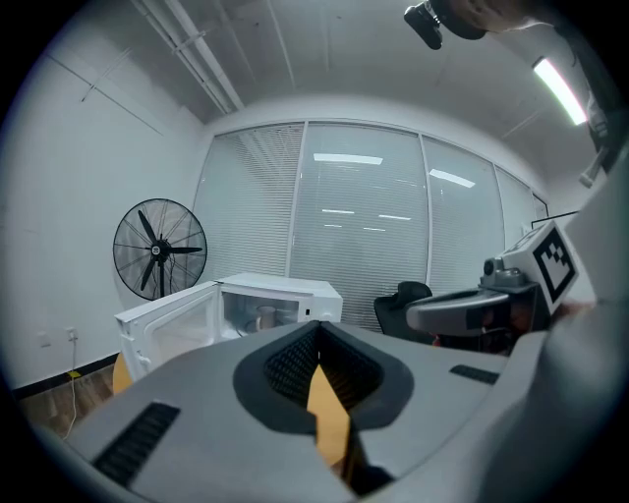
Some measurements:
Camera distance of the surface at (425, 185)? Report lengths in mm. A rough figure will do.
1048 mm
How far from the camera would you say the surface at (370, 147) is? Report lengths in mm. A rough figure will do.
1104 mm
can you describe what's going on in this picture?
this is a fisheye view over a grey gripper with black ridged fingers, in a white-walled room. a white microwave sits ahead, with a big black fan to its left and glass panels with blinds behind it. on the right there's another grey device with a black and white marker, and a dark chair further back.
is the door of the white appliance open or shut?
it's swung wide open.
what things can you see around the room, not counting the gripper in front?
a microwave, a black fan, a dark chair, window blinds, a ceiling light and a device with a square black and white marker
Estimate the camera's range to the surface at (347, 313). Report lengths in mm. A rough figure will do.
1052 mm
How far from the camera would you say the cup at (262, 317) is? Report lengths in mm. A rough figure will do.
506 mm
